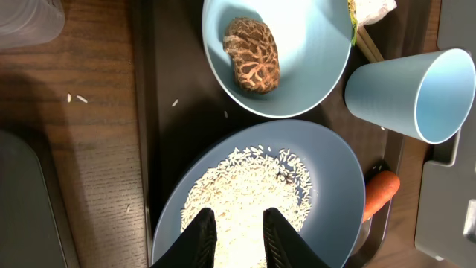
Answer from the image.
- hey, could you tell me where the rice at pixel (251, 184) is compared to the gripper's fingertips? i'd like x, y, z in metres, with the camera's axes being x right, y down, z forward.
= (0.012, 0.016, 0.142)
- Measured from the gripper fingertips, where does the light-blue cup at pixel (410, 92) sit? Use metres and the camera axes x right, y down, z forward, and give x, y, z.
= (0.131, -0.066, 0.087)
